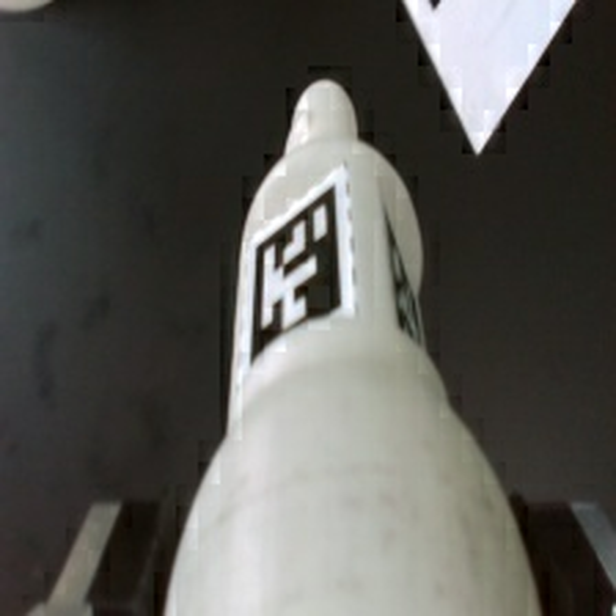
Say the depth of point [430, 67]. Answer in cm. about 24.3cm
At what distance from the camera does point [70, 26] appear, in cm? about 22.0cm
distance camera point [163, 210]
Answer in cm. about 22.4cm
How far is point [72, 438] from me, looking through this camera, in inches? about 8.6in
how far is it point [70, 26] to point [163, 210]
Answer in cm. about 6.9cm
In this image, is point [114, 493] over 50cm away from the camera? no
